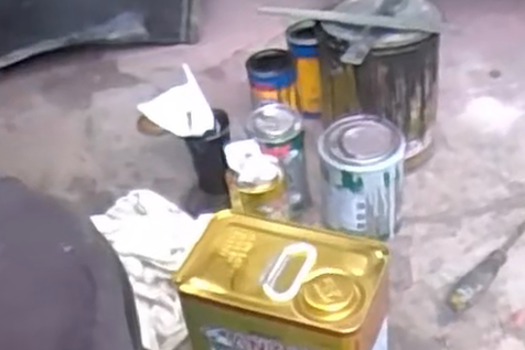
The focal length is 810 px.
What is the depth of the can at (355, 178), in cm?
103.9
